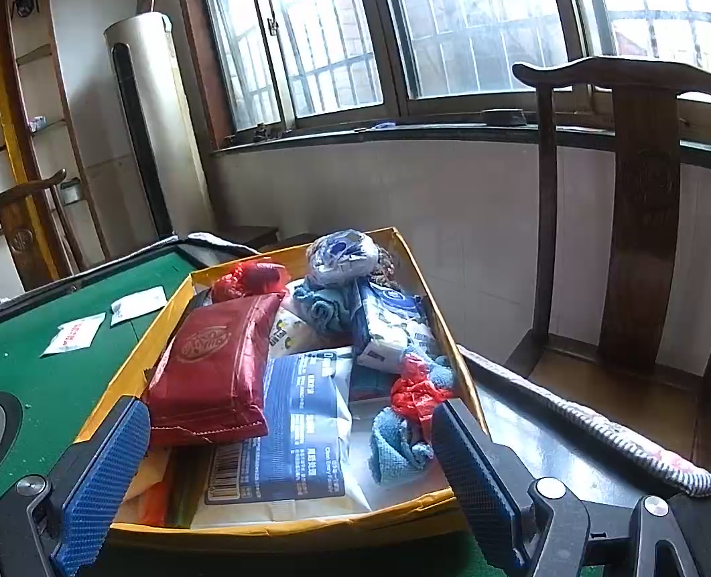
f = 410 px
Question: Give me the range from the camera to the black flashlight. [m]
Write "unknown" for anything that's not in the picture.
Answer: unknown

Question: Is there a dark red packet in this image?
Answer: yes

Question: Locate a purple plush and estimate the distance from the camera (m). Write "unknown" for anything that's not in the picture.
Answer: unknown

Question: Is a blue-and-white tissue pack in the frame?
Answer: yes

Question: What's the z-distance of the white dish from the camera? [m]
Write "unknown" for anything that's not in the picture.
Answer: unknown

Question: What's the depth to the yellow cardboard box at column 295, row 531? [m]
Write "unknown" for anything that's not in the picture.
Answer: approximately 0.154 m

